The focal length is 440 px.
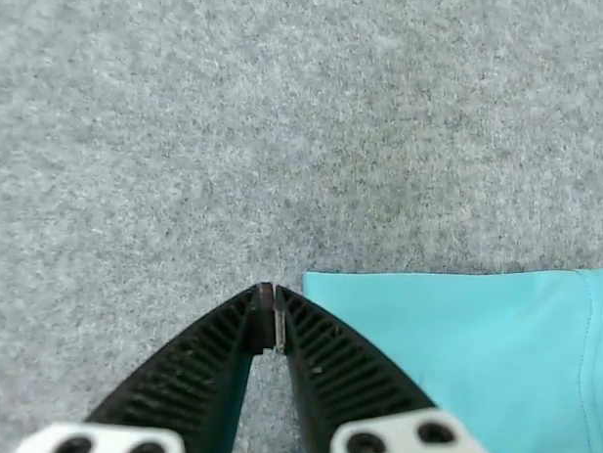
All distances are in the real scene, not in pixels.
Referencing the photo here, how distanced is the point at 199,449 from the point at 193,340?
31mm

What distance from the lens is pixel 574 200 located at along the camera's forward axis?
0.245 m

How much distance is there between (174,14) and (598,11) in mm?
244

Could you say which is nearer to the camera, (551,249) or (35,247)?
(35,247)

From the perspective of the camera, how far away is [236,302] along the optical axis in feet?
0.400

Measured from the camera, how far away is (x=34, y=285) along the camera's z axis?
0.180m

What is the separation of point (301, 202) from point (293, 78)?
0.061 meters

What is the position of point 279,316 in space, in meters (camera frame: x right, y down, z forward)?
(-0.006, 0.025, 0.124)

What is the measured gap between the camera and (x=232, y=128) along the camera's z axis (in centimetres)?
20.6

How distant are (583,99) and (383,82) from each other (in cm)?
12.1

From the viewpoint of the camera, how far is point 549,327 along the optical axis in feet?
0.727

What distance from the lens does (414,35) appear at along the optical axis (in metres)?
0.233

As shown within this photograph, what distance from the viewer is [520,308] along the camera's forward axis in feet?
0.718

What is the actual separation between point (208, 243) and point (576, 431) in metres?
0.199

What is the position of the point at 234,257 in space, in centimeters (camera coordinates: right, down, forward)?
(-3.0, 1.4, 20.0)

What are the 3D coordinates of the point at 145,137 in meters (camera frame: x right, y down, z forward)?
(-0.070, -0.040, 0.196)

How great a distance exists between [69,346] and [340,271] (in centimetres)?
12.0

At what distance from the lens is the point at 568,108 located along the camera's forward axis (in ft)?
0.826

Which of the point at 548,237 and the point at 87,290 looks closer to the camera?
the point at 87,290

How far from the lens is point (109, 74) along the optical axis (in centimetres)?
19.6
